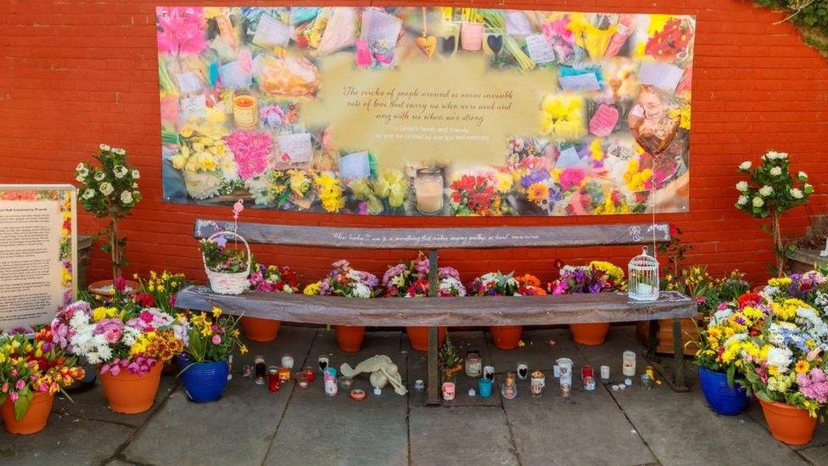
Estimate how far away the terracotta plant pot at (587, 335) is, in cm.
621.9
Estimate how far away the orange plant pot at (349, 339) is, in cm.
605.1
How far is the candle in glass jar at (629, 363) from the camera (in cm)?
553.1
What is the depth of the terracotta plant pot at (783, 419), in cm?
450.4
